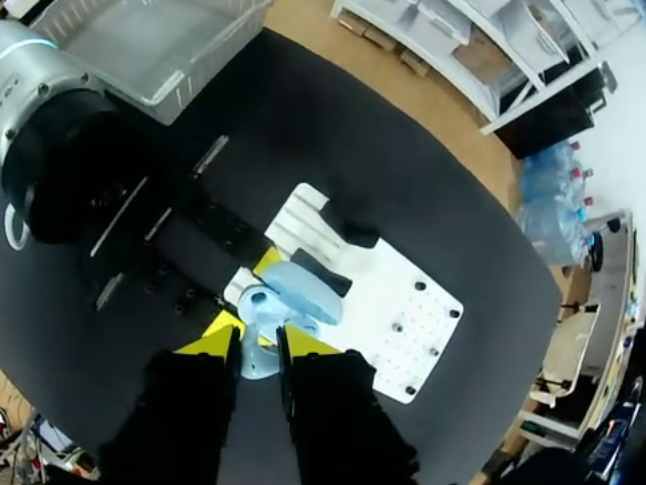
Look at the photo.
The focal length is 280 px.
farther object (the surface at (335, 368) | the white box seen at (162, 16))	the white box seen at (162, 16)
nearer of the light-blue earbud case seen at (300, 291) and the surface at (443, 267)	the light-blue earbud case seen at (300, 291)
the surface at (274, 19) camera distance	115.7cm
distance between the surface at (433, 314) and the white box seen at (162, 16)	60.8cm
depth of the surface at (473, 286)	39.0cm
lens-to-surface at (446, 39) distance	107.2cm
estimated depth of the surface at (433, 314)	35.7cm
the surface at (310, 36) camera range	120.4cm
